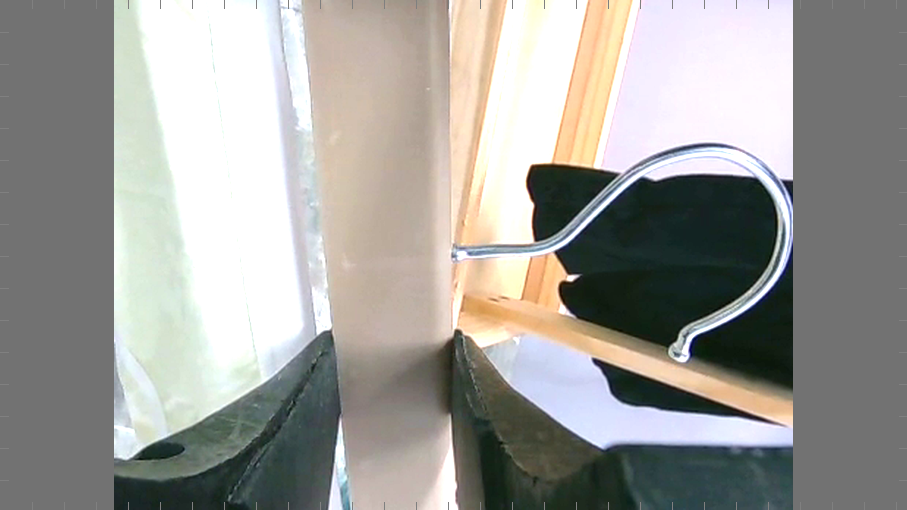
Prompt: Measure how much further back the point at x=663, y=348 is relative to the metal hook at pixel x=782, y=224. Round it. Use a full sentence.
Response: Along the depth axis, the point at x=663, y=348 lies beyond the metal hook at pixel x=782, y=224 by 0.16 m.

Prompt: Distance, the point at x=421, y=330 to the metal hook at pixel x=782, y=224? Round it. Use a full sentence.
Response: A string stretched from the point at x=421, y=330 to the metal hook at pixel x=782, y=224 would measure 0.26 m.

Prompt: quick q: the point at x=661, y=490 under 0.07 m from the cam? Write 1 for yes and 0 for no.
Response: 1

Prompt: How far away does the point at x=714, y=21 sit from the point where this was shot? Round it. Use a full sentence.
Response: Seen from the camera, the point at x=714, y=21 lies at a depth of 0.61 m.

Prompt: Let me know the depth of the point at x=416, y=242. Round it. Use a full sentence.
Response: The point at x=416, y=242 lies at roughly 0.13 m from the camera.

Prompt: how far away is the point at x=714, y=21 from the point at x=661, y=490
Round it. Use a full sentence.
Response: Between the point at x=661, y=490 and the point at x=714, y=21, the distance is 0.68 m.

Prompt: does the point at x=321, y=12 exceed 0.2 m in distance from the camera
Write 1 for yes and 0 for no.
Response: 0

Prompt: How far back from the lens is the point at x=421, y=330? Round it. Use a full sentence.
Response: Seen from the camera, the point at x=421, y=330 lies at a depth of 0.13 m.

